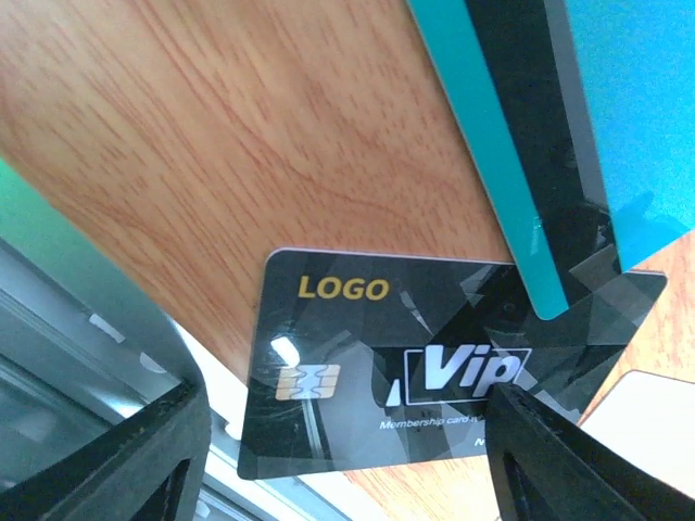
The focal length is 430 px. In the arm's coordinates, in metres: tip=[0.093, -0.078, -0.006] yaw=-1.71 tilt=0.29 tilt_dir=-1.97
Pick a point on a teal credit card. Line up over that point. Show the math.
Teal credit card: pixel (570, 92)
Where the gripper would land: (346, 407)
Gap right in the image ~ 0.031 m
Gap up in the image ~ 0.067 m
Image right, in the arm's axes = (cos(yaw), sin(yaw)) = (cos(-1.71), sin(-1.71)) = (-0.139, -0.990)
Image up, in the arm's axes = (-sin(yaw), cos(yaw)) = (0.990, -0.139)
Move = gap right * image right + gap up * image up = 0.031 * (-0.139, -0.990) + 0.067 * (0.990, -0.139) = (0.062, -0.040) m
Target = tip + move = (0.093, -0.078) + (0.062, -0.040) = (0.155, -0.118) m
Length of the move = sqrt(0.062**2 + (-0.040)**2) = 0.074 m
Already lined up (within 0.02 m)? 0.074 >= 0.02, so no
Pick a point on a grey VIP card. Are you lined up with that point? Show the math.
Grey VIP card: pixel (382, 352)
Where the gripper would land: (346, 407)
Gap right in the image ~ 0.005 m
Gap up in the image ~ 0.023 m
Image right, in the arm's axes = (cos(yaw), sin(yaw)) = (cos(-1.71), sin(-1.71)) = (-0.139, -0.990)
Image up, in the arm's axes = (-sin(yaw), cos(yaw)) = (0.990, -0.139)
Move = gap right * image right + gap up * image up = 0.005 * (-0.139, -0.990) + 0.023 * (0.990, -0.139) = (0.022, -0.008) m
Target = tip + move = (0.093, -0.078) + (0.022, -0.008) = (0.115, -0.086) m
Length of the move = sqrt(0.022**2 + (-0.008)**2) = 0.023 m
Lined up (within 0.02 m)? 0.023 >= 0.02, so no
